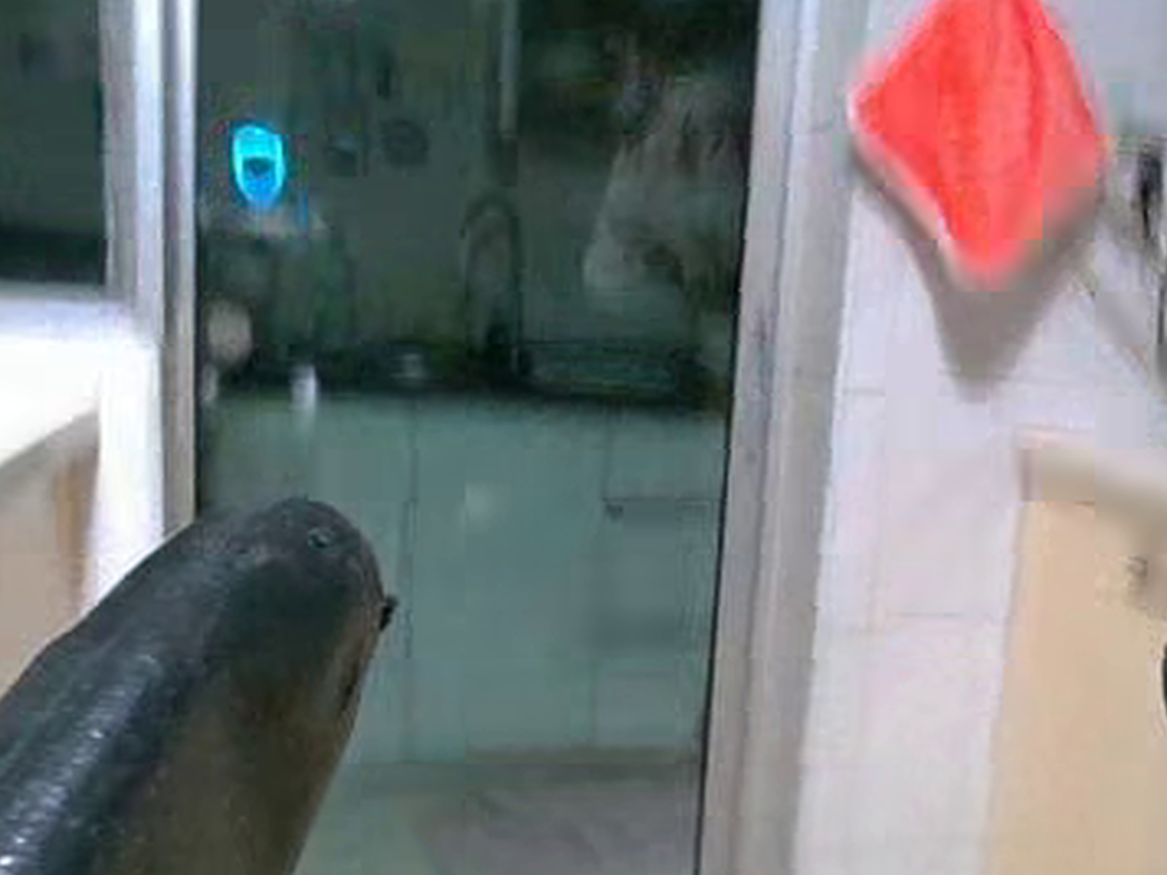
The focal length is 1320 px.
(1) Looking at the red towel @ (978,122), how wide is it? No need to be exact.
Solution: Something like 20 centimeters.
